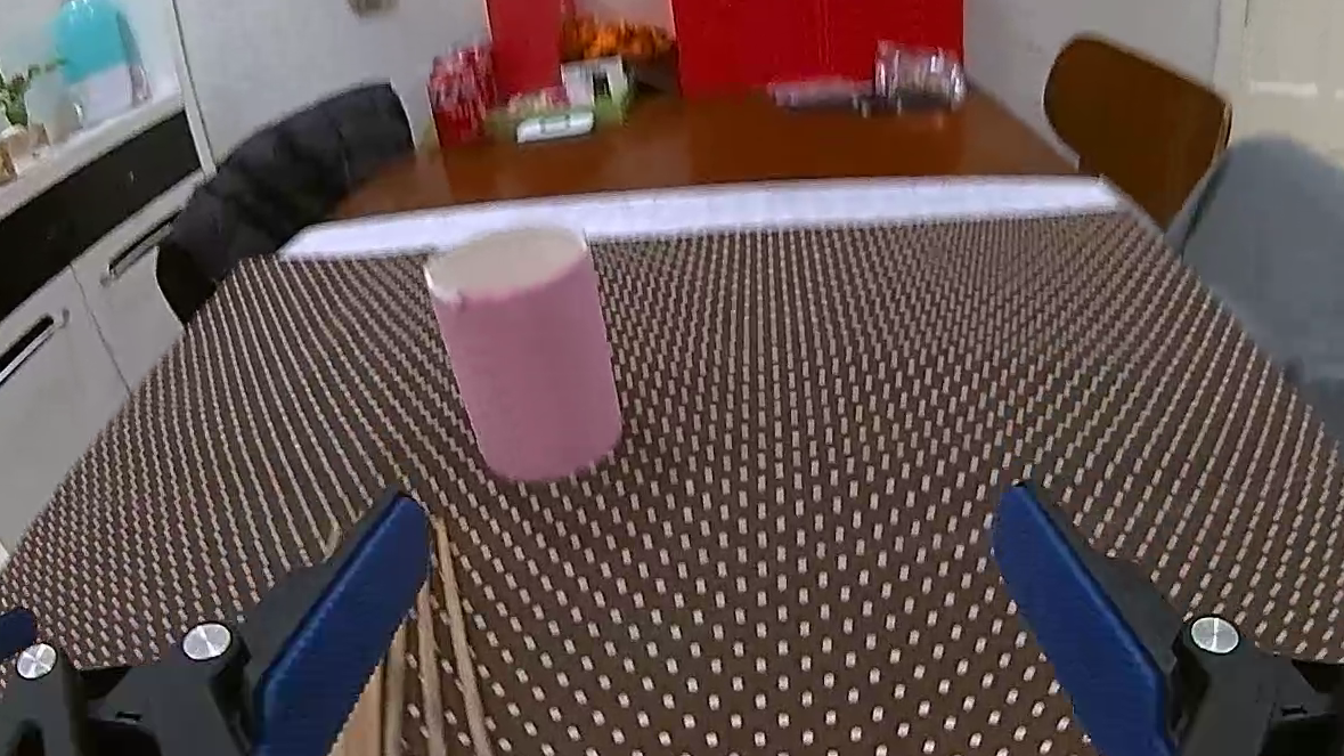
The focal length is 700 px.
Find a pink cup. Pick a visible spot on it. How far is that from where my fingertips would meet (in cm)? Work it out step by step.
Where the fingertips would meet: at (718, 485), depth ≈ 12.9 cm
Pink cup: at (514, 297), depth ≈ 28.7 cm
Forward = object depth - fingertip depth = 28.7 - 12.9 = 15.8 cm
Right of the fingertips ≈ -8.4 cm
Down from the fingertips ≈ -3.4 cm
Total distance = sqrt(forward^2 + right^2 + down^2) = sqrt(15.8^2 + (-8.4)^2 + (-3.4)^2) = 18.2 cm
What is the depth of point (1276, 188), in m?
0.45
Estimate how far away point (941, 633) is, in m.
0.24
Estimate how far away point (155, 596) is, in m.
0.26
